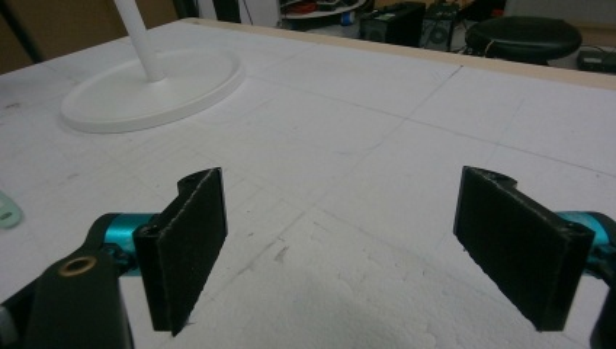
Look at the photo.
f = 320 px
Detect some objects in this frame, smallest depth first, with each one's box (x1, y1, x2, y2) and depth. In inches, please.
1. white round stand: [61, 51, 244, 132]; 13.3 in
2. black round stool: [465, 16, 581, 65]; 36.2 in
3. black computer tower: [420, 3, 459, 52]; 58.4 in
4. black computer tower: [359, 1, 426, 47]; 60.7 in
5. blue cylindrical object: [341, 12, 354, 26]; 102.1 in

